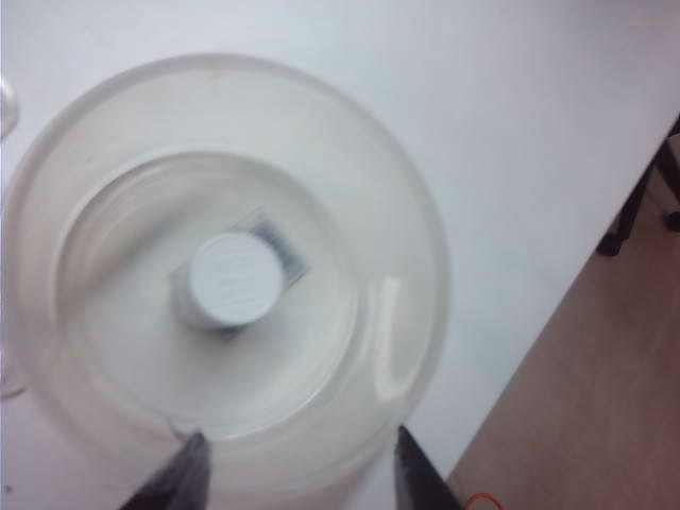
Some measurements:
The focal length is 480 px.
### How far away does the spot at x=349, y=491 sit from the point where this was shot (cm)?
23.9

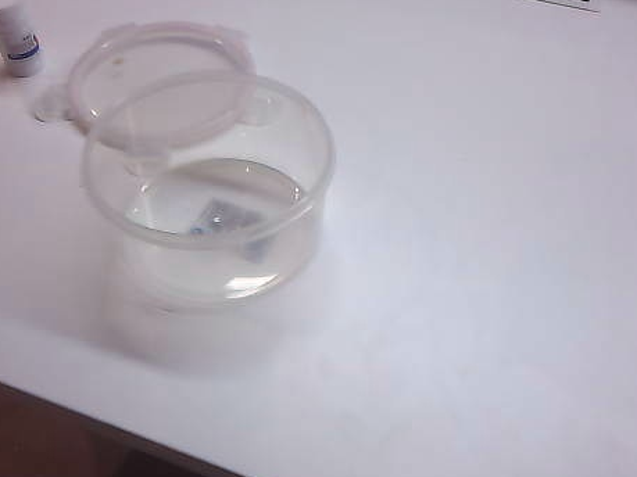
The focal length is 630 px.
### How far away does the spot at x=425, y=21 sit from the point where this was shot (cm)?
62.4

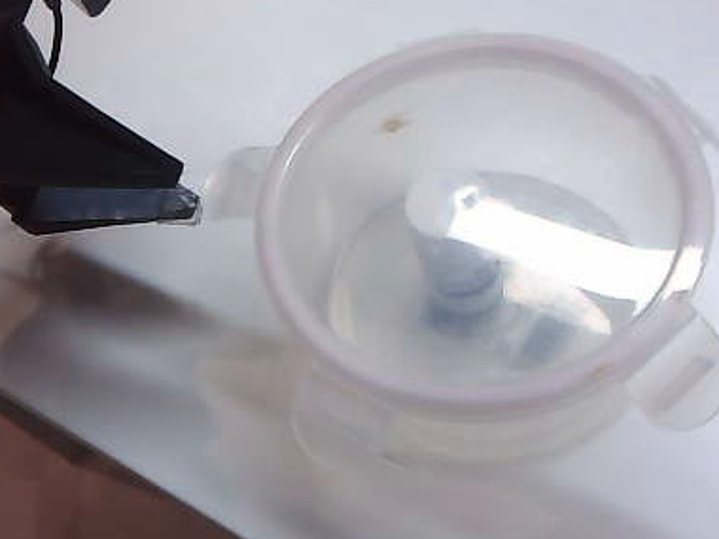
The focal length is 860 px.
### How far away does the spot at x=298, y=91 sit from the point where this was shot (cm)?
46.7

